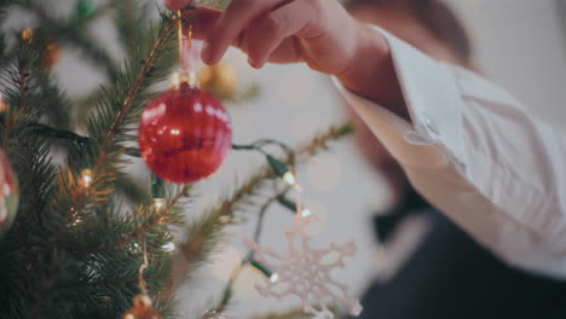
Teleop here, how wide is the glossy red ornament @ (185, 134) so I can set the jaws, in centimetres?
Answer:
5.6 centimeters.
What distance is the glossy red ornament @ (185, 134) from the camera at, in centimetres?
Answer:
32.4 centimeters.
